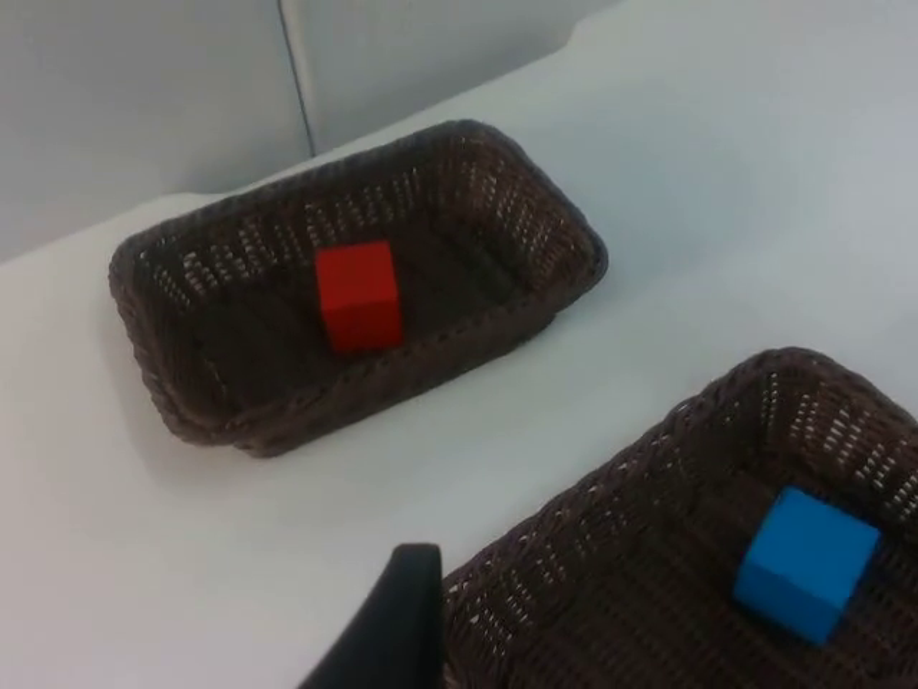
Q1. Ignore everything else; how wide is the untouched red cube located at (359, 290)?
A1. 49 millimetres

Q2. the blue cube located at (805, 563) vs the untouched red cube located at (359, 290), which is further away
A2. The untouched red cube

